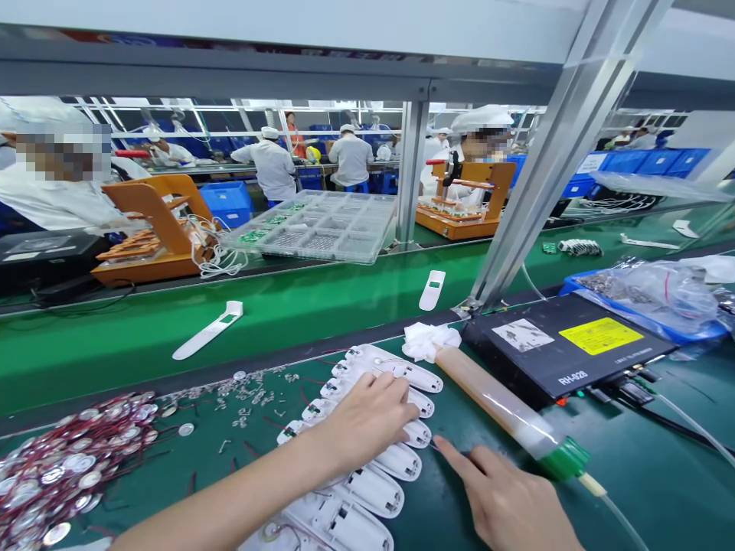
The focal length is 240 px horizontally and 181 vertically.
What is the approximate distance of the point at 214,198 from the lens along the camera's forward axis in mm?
2552

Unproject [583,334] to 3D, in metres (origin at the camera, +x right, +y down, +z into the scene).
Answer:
(0.320, 0.116, 0.345)

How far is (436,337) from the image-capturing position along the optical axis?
38.9cm

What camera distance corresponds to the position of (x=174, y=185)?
2.441 ft

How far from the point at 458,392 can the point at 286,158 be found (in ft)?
11.099

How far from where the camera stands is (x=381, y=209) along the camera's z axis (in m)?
0.786

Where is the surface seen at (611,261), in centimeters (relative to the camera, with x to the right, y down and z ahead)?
(70.6, -5.5, 66.9)

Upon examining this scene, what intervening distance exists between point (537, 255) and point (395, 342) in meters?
0.612

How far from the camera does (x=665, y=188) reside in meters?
1.018

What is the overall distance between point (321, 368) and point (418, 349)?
6.00 inches

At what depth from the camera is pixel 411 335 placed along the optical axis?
401 mm

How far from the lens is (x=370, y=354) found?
14.65 inches

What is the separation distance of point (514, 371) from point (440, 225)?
62.9 cm

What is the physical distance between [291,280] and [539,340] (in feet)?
2.214

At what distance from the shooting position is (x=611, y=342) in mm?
332

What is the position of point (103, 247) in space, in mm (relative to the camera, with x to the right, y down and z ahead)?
(-749, -104, 681)

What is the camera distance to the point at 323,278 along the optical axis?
78.4cm
